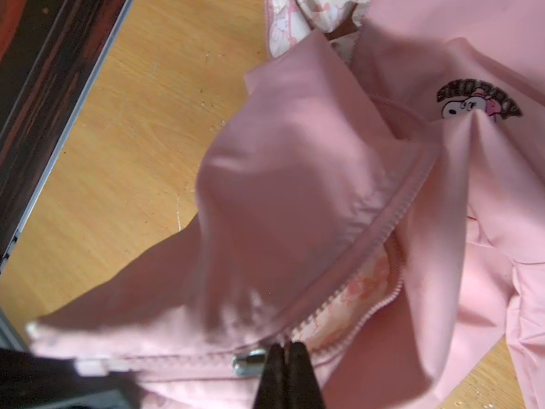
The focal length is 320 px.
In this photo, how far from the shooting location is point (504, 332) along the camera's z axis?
242 millimetres

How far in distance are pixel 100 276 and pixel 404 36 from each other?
437 millimetres

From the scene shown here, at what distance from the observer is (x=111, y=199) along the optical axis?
0.435 m

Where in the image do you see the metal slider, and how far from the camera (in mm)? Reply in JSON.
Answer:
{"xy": [248, 362], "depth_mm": 90}

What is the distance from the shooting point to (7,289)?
49.9cm

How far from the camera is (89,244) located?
443 mm

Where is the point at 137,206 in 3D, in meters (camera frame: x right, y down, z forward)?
(-0.175, 0.002, 0.417)

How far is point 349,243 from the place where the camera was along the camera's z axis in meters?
0.122

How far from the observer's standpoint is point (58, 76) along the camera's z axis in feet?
1.659

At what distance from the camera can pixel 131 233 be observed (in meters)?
0.416

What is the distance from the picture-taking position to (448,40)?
0.227m

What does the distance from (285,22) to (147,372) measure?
11.53 inches

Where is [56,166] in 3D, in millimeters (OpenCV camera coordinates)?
(-325, -55, 485)

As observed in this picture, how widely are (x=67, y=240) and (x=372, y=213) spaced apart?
471mm

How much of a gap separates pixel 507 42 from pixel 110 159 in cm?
45.9

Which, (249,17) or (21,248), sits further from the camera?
(21,248)

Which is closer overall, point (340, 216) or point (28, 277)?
point (340, 216)

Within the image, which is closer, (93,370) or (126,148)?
(93,370)

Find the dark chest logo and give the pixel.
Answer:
(477,103)
